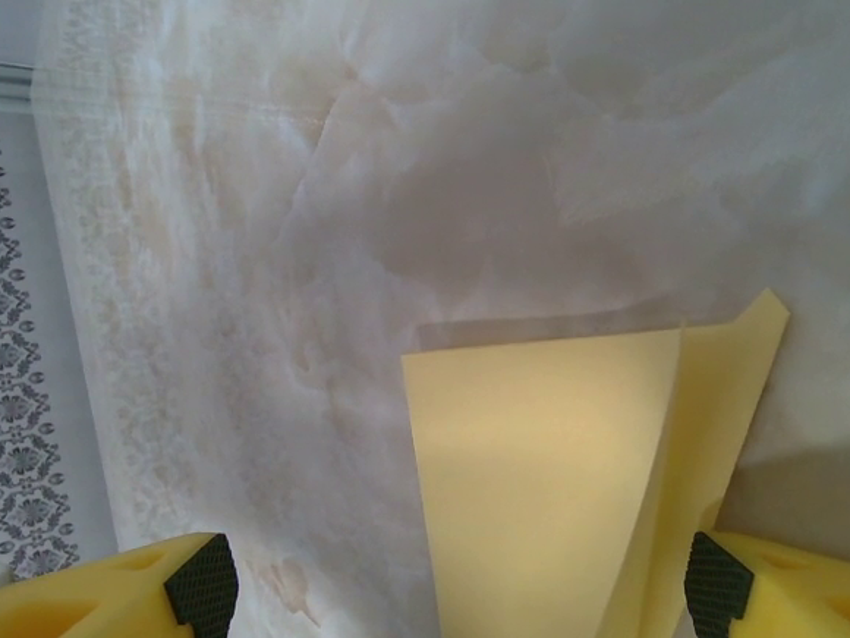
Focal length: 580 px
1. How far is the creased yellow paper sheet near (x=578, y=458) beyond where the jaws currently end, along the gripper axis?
Still 2.5 centimetres.
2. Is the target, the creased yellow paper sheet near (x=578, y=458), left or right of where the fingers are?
Going by the photo, right.
